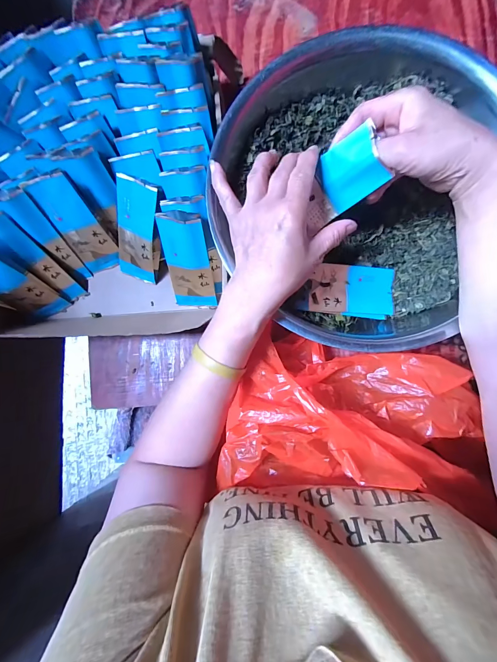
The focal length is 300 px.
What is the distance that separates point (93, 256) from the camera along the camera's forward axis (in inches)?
16.01

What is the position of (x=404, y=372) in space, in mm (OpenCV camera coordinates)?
(163, 43, 319)

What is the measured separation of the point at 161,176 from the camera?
33.7 centimetres

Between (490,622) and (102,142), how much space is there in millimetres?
505

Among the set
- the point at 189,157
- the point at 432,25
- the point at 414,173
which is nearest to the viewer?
the point at 414,173

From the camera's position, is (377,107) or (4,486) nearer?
(377,107)

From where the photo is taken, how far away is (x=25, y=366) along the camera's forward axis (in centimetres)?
58.8

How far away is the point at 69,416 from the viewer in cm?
101.4

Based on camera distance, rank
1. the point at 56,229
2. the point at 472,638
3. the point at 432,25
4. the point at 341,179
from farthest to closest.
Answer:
the point at 432,25 > the point at 56,229 > the point at 341,179 > the point at 472,638

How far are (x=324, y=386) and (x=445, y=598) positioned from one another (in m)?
0.191

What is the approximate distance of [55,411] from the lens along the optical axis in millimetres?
667

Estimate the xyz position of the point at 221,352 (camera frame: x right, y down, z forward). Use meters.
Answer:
(-0.025, 0.021, 0.289)

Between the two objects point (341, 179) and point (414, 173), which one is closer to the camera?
point (414, 173)

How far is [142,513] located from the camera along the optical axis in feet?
0.842

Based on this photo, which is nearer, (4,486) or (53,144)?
(53,144)

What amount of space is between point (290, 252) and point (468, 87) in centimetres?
27.7

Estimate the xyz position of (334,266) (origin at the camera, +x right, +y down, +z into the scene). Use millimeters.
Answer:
(100, -75, 353)

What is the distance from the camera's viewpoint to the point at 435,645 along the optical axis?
0.172 m

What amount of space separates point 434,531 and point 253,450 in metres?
0.153

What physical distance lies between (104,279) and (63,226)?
0.275 feet

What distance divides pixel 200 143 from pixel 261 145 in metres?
0.075

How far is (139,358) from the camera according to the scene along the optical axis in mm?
418

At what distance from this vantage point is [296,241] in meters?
0.269
